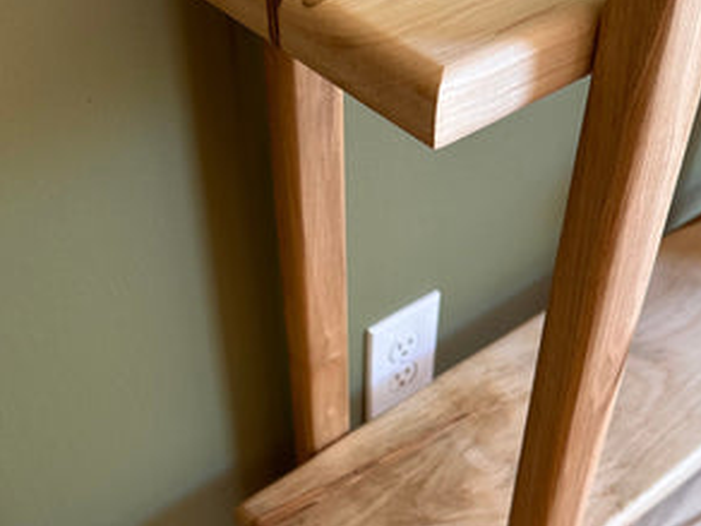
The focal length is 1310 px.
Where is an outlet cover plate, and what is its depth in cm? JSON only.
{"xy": [399, 354], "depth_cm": 109.1}
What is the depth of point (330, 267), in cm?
87.5
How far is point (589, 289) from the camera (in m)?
0.64
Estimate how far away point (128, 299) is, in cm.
85.5
